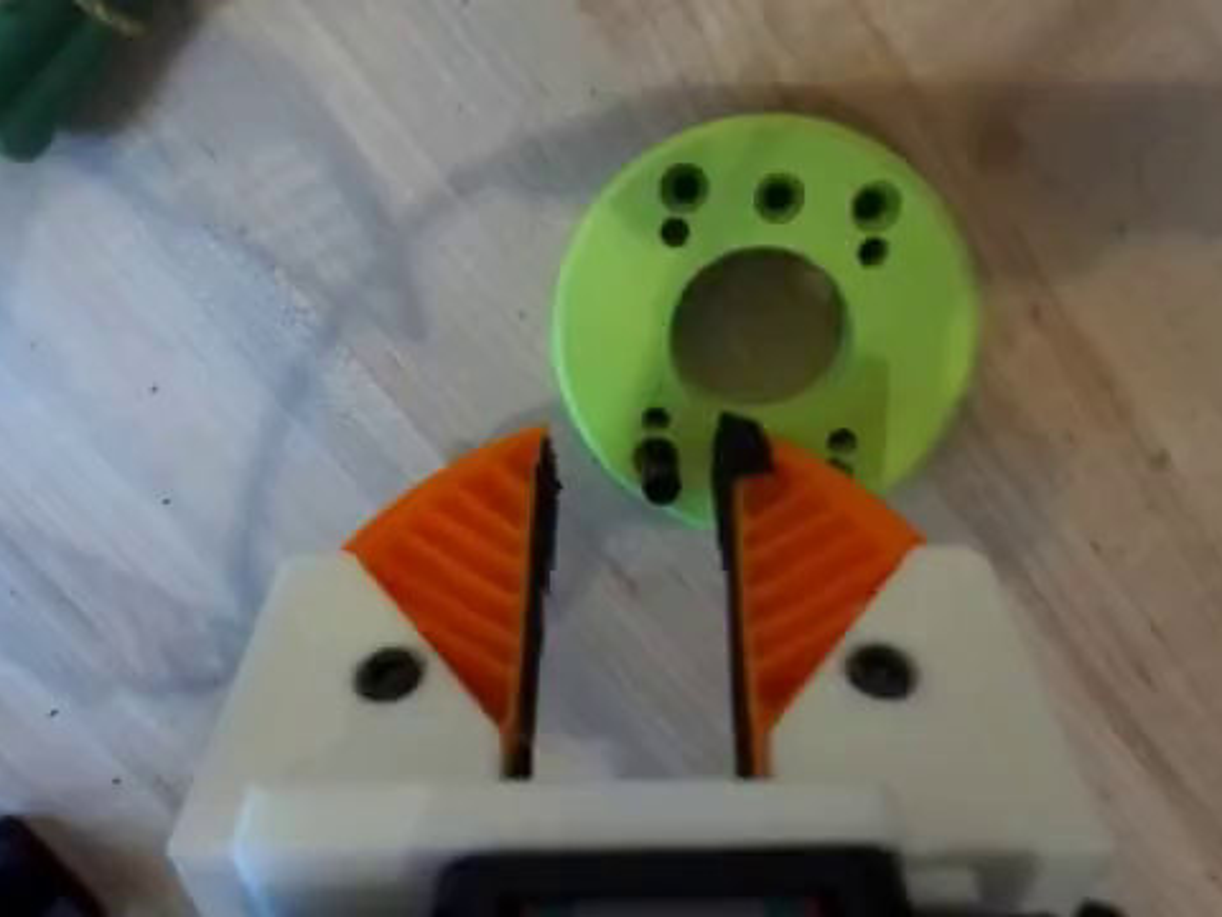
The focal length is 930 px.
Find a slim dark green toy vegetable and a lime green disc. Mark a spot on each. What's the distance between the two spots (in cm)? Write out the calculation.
Slim dark green toy vegetable: pixel (8, 77), depth ≈ 20.0 cm
Lime green disc: pixel (767, 192), depth ≈ 20.1 cm
Difference in the image plane ≈ 16.5 cm
Depth difference = 20.1 - 20.0 = 0.1 cm
Total distance = √(difference in the image plane² + depth difference²) = √(16.5² + 0.1²) = 16.5 cm
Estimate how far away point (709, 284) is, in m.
0.215
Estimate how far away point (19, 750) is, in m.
0.266
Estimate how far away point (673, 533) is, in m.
0.233
